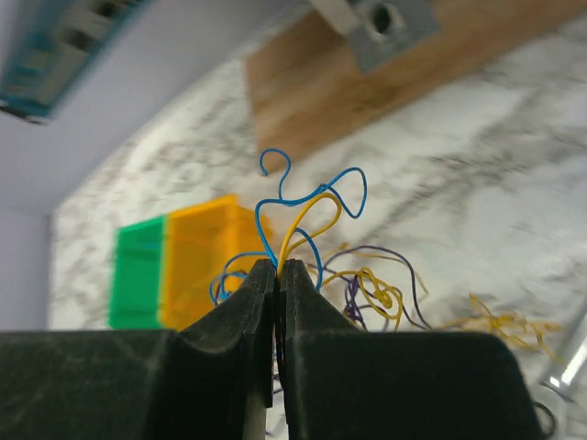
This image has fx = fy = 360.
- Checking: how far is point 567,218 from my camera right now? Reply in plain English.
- The range from the camera to point 567,218 is 304 mm.
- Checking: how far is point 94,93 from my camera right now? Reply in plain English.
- The range from the camera to point 94,93 is 630 mm.
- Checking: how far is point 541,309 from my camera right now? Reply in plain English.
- The range from the camera to point 541,309 is 299 mm.
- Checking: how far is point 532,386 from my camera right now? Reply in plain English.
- The range from the camera to point 532,386 is 286 mm.
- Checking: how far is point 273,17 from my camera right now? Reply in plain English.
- The range from the camera to point 273,17 is 580 mm.
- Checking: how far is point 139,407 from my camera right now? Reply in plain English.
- The range from the camera to point 139,407 is 30 mm.
